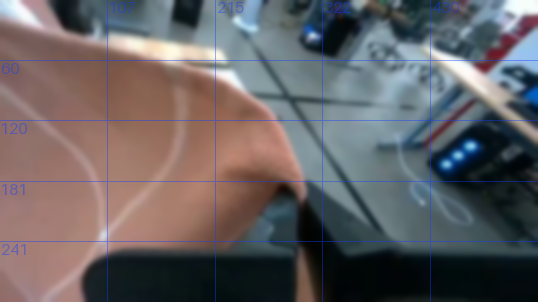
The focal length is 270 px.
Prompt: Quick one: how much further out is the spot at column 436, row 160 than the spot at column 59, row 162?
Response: Along the depth axis, the spot at column 436, row 160 lies beyond the spot at column 59, row 162 by 2.39 metres.

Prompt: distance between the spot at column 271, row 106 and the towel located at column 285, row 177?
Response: Going straight from the spot at column 271, row 106 to the towel located at column 285, row 177 covers 2.11 metres.

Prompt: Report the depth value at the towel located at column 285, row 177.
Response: The distance between the camera and the towel located at column 285, row 177 comes out to 0.10 metres.

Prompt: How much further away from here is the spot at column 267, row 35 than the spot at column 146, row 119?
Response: From the viewpoint, the spot at column 267, row 35 is farther than the spot at column 146, row 119 by approximately 2.96 metres.

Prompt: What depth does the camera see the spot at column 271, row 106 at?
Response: The distance between the lens and the spot at column 271, row 106 is 2.17 metres.

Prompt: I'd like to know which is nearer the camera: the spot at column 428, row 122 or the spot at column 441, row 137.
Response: Between the spot at column 428, row 122 and the spot at column 441, row 137, the lens is nearest to the spot at column 428, row 122.

